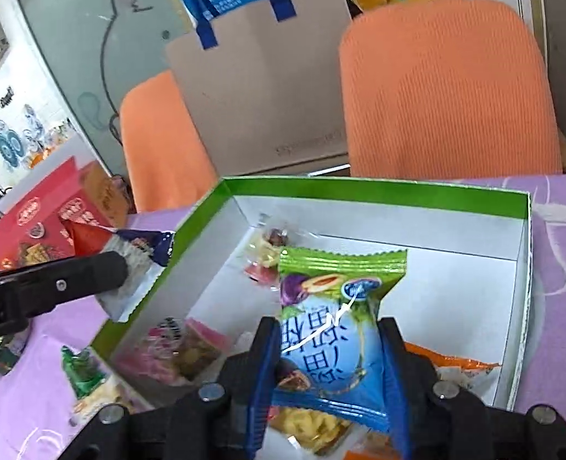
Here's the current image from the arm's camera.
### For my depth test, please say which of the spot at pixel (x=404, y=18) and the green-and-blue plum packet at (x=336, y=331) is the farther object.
The spot at pixel (x=404, y=18) is further.

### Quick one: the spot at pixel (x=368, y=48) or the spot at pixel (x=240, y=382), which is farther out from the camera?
The spot at pixel (x=368, y=48) is further away.

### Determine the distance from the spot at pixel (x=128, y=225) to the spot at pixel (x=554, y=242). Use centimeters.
Approximately 56.8 cm.

